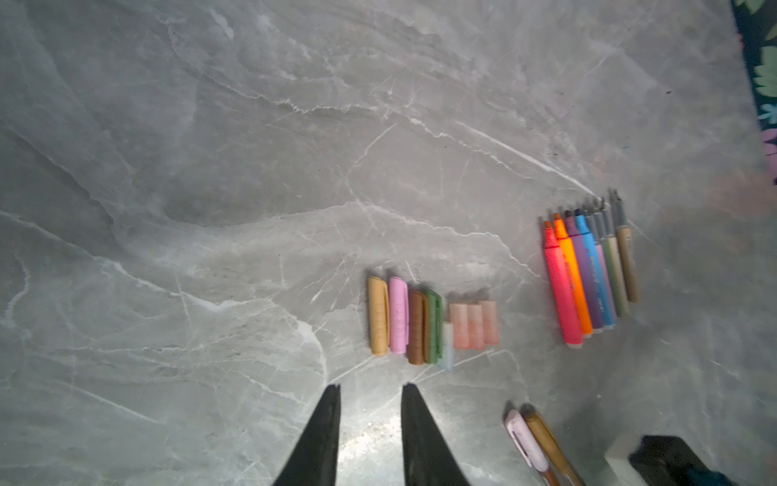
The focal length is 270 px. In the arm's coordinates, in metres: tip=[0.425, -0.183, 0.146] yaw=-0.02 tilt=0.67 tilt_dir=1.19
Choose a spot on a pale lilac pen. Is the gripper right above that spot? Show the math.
Pale lilac pen: pixel (398, 287)
Spot straight below the gripper: (325, 339)
Gap right in the picture ≈ 0.057 m
Gap up in the picture ≈ 0.039 m
Picture right, in the arm's axes = (cos(yaw), sin(yaw)) = (cos(-0.02), sin(-0.02)) = (1.000, -0.020)
Picture up, in the arm's axes = (-sin(yaw), cos(yaw)) = (0.020, 1.000)
Move = gap right × picture right + gap up × picture up = 0.057 × (1.000, -0.020) + 0.039 × (0.020, 1.000) = (0.058, 0.038) m
Target = tip + move = (0.425, -0.183) + (0.058, 0.038) = (0.483, -0.145) m
Length of the move = √(0.058² + 0.038²) = 0.069 m
Lined up (within 0.02 m)? 0.069 ≥ 0.02, so no
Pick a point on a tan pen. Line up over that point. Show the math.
Tan pen: pixel (619, 215)
Spot straight below the gripper: (325, 339)
Gap right in the picture ≈ 0.337 m
Gap up in the picture ≈ 0.118 m
Picture right, in the arm's axes = (cos(yaw), sin(yaw)) = (cos(-0.02), sin(-0.02)) = (1.000, -0.020)
Picture up, in the arm's axes = (-sin(yaw), cos(yaw)) = (0.020, 1.000)
Move = gap right × picture right + gap up × picture up = 0.337 × (1.000, -0.020) + 0.118 × (0.020, 1.000) = (0.339, 0.111) m
Target = tip + move = (0.425, -0.183) + (0.339, 0.111) = (0.764, -0.072) m
Length of the move = √(0.339² + 0.111²) = 0.357 m
Lined up before the move (within 0.02 m)? 0.357 ≥ 0.02, so no
